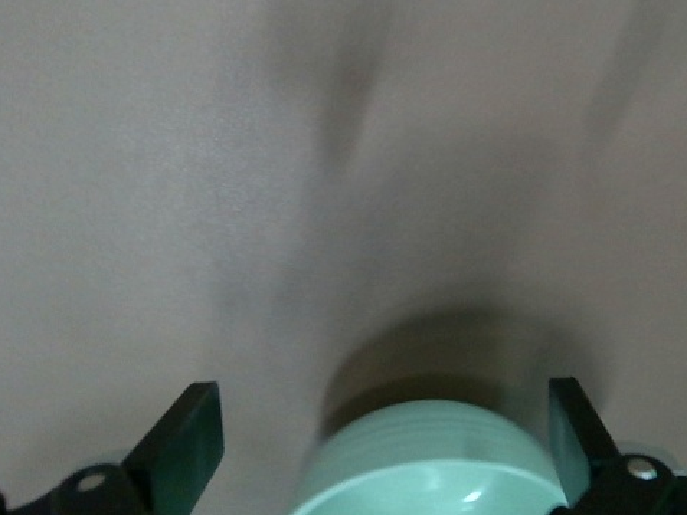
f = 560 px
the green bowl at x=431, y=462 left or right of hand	Right
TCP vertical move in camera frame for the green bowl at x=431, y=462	Down
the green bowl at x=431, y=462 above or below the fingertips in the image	Below
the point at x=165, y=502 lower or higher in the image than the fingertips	Lower
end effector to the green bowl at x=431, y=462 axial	3 cm
